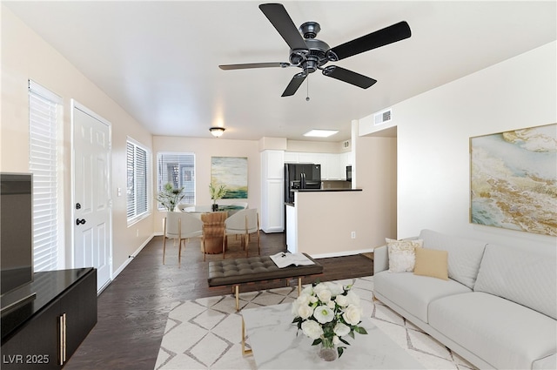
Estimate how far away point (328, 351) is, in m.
1.48
